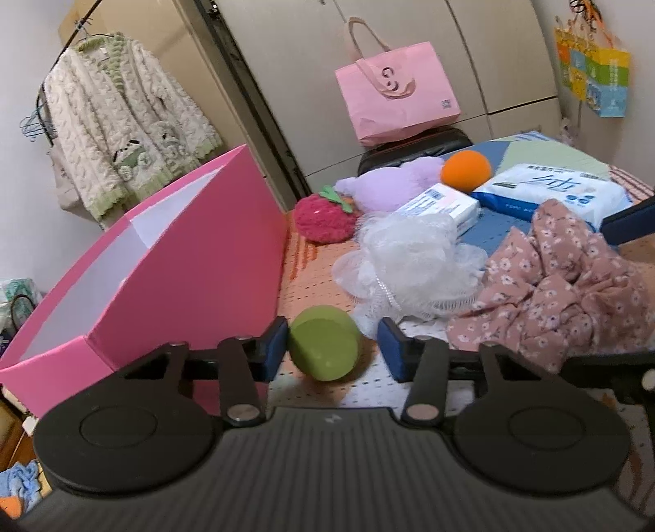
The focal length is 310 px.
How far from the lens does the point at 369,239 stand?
6.62 inches

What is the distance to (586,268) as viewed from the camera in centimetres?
10.6

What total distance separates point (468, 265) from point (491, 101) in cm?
100.4

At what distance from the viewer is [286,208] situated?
1.241m

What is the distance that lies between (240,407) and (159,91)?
3.669ft

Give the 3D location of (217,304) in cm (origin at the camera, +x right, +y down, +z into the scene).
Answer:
(-6.1, 2.8, 15.7)

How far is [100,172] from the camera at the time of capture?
24.81 inches

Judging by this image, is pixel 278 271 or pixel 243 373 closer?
pixel 243 373

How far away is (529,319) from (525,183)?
12.9cm

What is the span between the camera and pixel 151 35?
0.818m

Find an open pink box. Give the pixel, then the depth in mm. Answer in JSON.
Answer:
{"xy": [196, 262], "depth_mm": 150}

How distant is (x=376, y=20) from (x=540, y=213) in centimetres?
92.0

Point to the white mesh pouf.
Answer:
(413, 266)

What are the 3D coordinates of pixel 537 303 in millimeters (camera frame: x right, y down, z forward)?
(91, 23, 111)

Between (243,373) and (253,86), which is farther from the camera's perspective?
(253,86)

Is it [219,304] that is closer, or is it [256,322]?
[219,304]

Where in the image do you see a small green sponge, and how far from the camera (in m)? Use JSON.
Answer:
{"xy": [325, 348], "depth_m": 0.136}

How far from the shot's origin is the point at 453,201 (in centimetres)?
21.2

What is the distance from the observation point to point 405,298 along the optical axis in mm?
143

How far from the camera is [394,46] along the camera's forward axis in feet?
2.558
